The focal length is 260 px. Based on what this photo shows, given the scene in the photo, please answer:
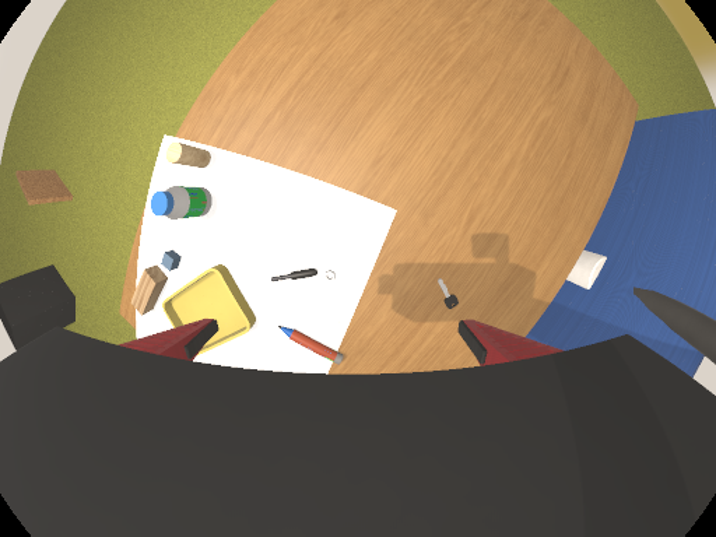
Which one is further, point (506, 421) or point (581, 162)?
point (581, 162)

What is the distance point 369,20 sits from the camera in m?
0.265

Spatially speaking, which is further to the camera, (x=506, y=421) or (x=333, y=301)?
(x=333, y=301)

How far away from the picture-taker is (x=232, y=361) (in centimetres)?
39.7

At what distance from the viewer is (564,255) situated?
1.123ft

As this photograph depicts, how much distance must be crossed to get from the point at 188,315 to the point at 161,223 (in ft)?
0.526

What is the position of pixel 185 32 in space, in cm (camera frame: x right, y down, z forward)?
(-88.4, -120.6, 74.2)

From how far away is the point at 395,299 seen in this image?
364mm

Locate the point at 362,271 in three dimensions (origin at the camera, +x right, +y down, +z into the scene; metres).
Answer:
(0.007, 0.005, 0.354)

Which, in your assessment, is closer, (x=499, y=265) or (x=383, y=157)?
(x=383, y=157)

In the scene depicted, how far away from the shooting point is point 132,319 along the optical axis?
15.34 inches

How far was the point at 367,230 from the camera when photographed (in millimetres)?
341

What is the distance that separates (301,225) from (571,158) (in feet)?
1.453

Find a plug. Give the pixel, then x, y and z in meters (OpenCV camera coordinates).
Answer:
(297, 274), at (-0.081, 0.008, 0.345)

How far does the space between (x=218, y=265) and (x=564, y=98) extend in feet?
2.044

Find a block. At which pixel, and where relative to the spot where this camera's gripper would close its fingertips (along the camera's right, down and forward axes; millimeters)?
(171, 260), offset (-277, -36, 234)

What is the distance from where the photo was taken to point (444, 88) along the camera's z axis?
292mm

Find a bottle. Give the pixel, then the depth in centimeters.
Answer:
(182,202), 26.6 centimeters

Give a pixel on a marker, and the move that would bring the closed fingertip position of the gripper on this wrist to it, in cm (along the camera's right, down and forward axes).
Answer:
[313,344], offset (-5.4, 8.6, 26.6)

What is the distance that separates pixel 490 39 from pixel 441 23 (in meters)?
0.082

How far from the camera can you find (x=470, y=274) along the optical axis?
0.354 m

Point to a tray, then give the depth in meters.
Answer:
[211, 305], 0.369 meters

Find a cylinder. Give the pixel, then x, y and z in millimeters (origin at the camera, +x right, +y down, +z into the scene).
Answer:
(188, 155), at (-216, -143, 265)
